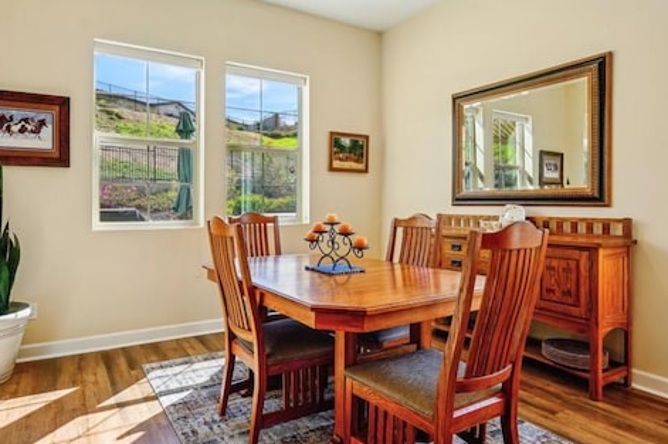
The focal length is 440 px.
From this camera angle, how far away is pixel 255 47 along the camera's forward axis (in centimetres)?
373

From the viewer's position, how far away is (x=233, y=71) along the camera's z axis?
12.1 ft

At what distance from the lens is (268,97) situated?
392 cm

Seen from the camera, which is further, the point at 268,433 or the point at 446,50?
the point at 446,50

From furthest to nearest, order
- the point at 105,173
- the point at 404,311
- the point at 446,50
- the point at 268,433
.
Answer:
the point at 446,50
the point at 105,173
the point at 268,433
the point at 404,311

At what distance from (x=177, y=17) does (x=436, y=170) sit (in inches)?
99.7

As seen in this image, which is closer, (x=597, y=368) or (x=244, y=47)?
(x=597, y=368)

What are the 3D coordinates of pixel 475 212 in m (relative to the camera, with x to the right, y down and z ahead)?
(1.14, -0.09, 3.67)

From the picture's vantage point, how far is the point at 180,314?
11.2 ft

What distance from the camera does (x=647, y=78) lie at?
2.66m

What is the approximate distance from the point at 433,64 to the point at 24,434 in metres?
3.93

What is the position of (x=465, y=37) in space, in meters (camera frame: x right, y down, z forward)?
(1.08, -1.53, 3.70)

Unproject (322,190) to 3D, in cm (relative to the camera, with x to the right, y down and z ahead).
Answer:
(-12, -30, 420)

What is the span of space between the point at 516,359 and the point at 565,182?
185cm

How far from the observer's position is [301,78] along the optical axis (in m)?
4.07

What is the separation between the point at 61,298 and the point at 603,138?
3.73 metres

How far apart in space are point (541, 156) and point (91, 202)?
3.23 metres

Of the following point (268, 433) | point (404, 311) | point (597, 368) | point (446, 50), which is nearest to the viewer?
point (404, 311)

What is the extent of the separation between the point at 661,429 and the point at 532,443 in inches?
27.5

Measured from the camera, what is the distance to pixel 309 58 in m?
4.06

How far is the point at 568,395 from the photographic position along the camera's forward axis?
260 centimetres

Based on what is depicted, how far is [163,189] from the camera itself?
3.41 m

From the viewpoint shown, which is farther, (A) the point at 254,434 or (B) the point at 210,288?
(B) the point at 210,288
